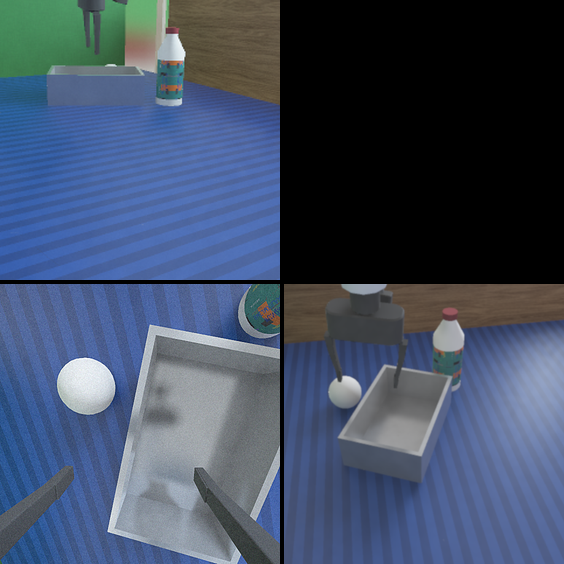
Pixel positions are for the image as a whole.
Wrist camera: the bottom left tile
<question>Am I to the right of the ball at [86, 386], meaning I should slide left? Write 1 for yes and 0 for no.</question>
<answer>1</answer>
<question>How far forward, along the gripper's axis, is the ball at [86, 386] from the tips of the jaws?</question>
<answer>I'd say 2.2 in.</answer>
